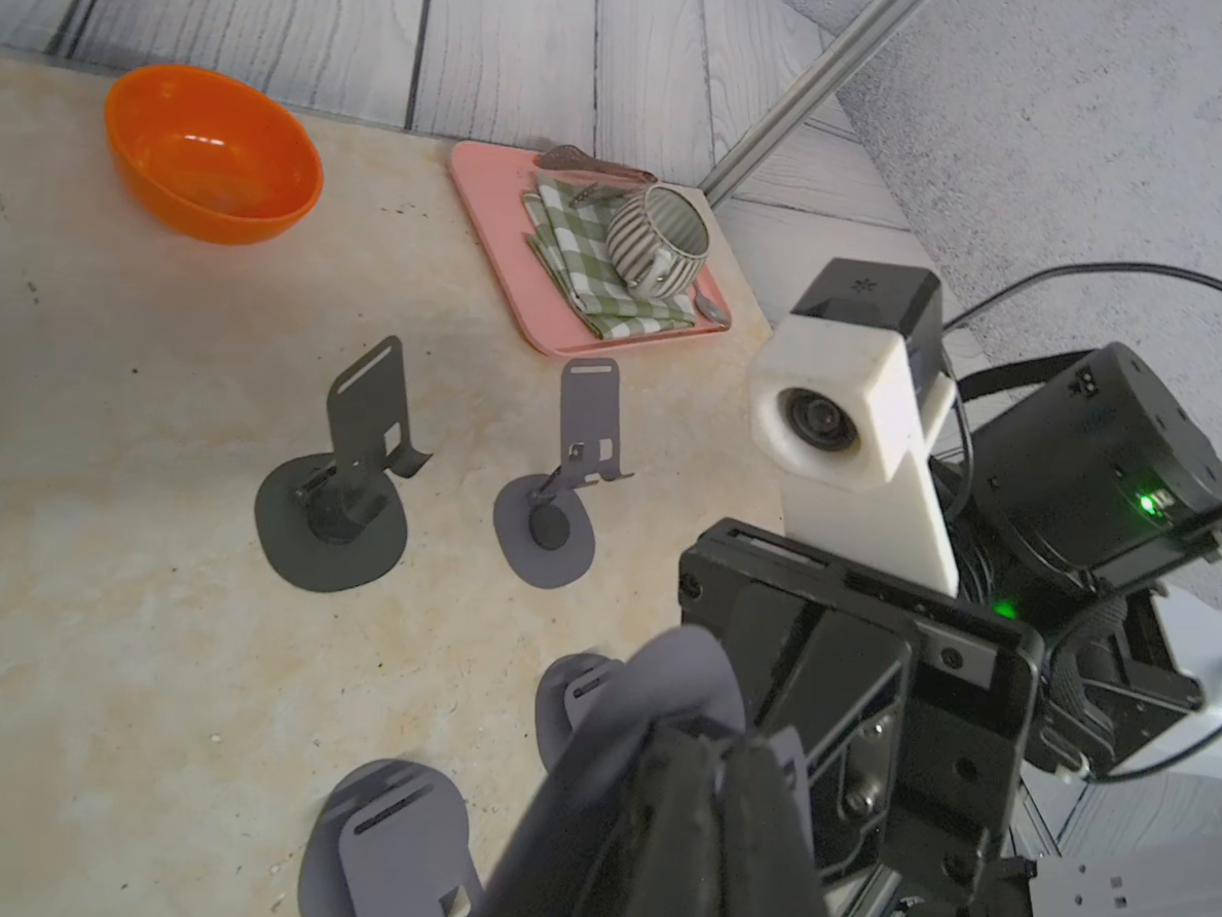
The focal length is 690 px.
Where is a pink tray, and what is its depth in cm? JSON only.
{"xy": [490, 169], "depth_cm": 65.9}
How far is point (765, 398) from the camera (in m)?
0.15
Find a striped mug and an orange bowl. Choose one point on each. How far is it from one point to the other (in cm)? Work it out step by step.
Striped mug: pixel (655, 237), depth ~ 65.7 cm
Orange bowl: pixel (217, 156), depth ~ 45.0 cm
Gap across the image ~ 27.2 cm
Depth gap = 65.7 - 45.0 = 20.7 cm
Straight-line distance = sqrt(gap across the image**2 + depth gap**2) = sqrt(27.2**2 + 20.7**2) = 34.2 cm
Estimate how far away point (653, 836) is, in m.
0.07
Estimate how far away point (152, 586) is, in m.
0.34
